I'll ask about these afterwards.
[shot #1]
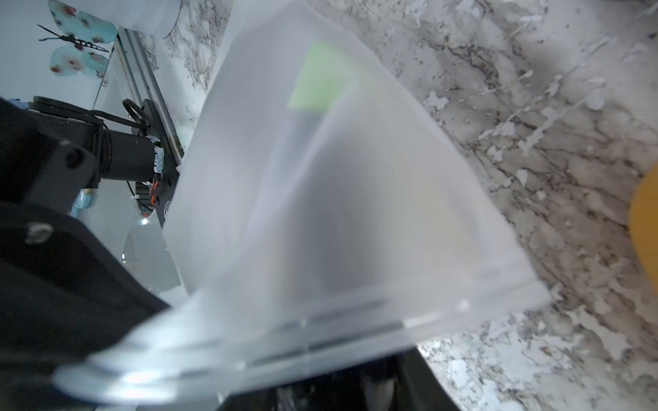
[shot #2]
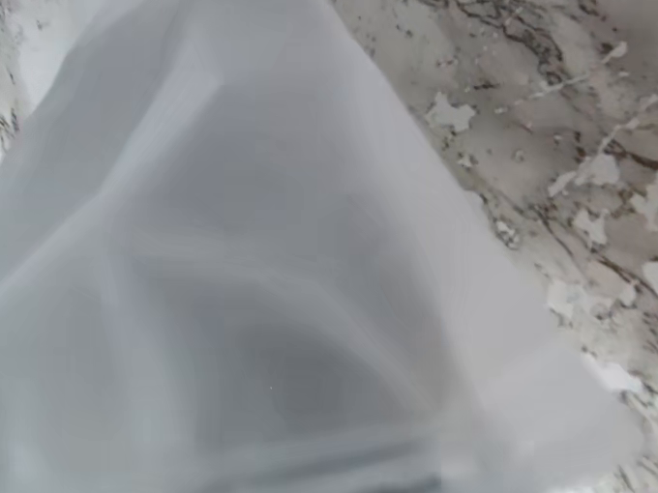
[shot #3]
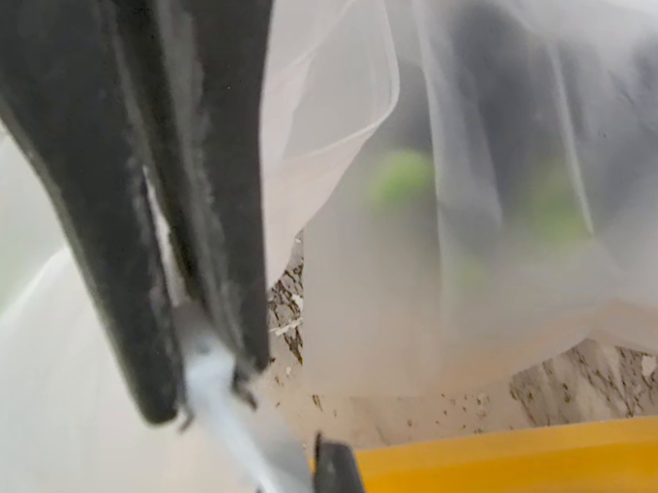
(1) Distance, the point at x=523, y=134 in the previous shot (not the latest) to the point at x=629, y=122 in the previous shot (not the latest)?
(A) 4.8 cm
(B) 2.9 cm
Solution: (B) 2.9 cm
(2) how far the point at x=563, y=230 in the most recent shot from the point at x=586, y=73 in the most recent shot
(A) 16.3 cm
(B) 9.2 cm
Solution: (B) 9.2 cm
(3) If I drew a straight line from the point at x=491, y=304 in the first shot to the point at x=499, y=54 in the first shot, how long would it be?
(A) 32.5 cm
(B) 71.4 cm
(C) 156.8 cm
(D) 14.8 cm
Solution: (D) 14.8 cm
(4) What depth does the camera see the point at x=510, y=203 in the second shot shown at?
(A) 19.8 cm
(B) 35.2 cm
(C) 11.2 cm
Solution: (A) 19.8 cm
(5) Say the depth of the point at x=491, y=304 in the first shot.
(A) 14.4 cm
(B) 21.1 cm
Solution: (A) 14.4 cm
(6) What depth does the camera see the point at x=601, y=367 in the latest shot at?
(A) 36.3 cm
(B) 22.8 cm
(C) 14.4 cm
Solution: (A) 36.3 cm
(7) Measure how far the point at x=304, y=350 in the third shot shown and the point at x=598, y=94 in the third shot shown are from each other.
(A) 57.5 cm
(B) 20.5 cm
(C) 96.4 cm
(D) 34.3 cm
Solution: (B) 20.5 cm
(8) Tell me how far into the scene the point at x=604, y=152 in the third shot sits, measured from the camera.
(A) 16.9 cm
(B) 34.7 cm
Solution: (B) 34.7 cm
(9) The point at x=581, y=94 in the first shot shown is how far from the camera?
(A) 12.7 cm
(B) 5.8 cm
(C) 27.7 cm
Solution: (A) 12.7 cm
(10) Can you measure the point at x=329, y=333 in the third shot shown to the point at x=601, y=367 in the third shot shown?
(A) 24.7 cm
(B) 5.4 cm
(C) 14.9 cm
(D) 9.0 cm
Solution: (C) 14.9 cm
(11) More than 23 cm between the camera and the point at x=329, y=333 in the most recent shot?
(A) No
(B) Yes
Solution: (B) Yes
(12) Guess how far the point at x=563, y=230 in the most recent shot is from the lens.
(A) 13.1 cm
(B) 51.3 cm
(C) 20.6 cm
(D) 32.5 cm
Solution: (D) 32.5 cm
